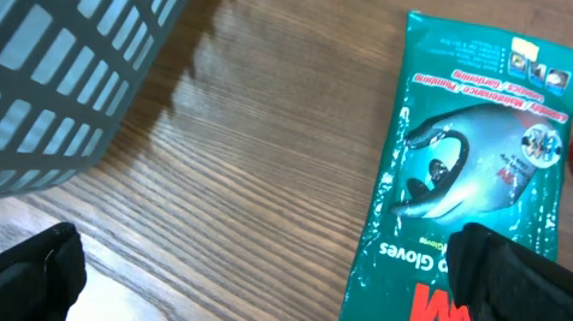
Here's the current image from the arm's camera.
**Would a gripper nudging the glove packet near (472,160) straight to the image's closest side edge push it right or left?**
right

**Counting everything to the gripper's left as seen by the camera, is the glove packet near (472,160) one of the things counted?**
no

